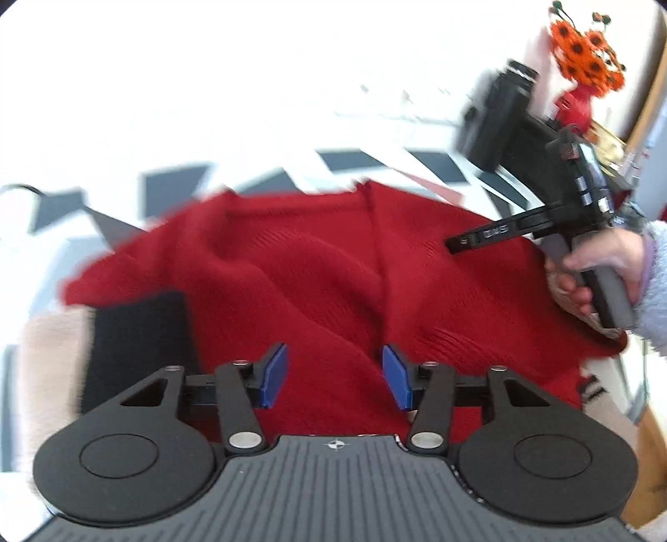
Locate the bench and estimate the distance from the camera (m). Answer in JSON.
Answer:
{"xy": [375, 163], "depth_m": 0.482}

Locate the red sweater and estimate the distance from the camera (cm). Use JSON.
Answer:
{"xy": [333, 271], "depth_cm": 27.0}

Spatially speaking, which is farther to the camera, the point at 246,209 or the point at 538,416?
the point at 246,209

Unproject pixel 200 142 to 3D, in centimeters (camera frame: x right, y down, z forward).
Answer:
(-19.2, -19.1, 38.6)

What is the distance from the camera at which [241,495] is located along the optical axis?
0.04 m

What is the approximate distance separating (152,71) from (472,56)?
0.54m

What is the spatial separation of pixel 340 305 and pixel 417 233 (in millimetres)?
140

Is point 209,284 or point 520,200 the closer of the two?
point 209,284

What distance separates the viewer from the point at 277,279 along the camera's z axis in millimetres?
264

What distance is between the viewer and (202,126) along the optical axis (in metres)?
0.37

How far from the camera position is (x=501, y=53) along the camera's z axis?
45.4cm

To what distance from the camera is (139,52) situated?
0.25 m

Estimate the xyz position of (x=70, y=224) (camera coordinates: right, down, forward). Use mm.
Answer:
(-336, -66, 285)

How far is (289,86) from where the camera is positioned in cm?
38.3

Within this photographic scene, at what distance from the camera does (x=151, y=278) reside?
238 mm

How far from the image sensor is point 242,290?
0.798ft

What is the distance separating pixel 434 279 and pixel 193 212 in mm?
246

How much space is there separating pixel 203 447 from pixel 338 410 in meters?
0.15

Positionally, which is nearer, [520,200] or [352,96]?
[352,96]
